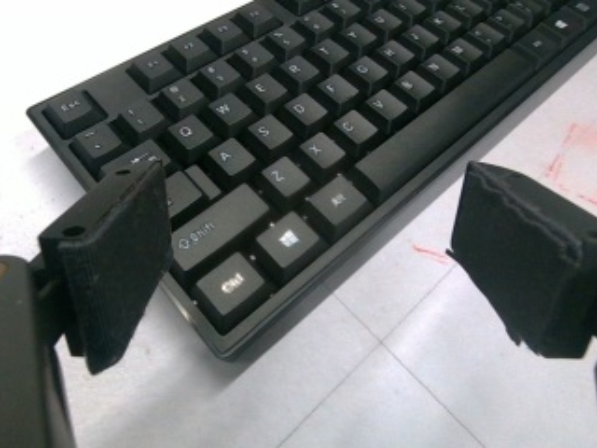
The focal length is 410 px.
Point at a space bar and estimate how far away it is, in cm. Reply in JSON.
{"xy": [390, 165], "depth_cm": 15.3}
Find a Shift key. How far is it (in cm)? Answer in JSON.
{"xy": [208, 238], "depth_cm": 13.3}
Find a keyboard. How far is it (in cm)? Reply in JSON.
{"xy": [303, 109], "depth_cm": 16.3}
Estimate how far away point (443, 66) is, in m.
0.181
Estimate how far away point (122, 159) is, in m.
0.146
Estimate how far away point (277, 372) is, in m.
0.130
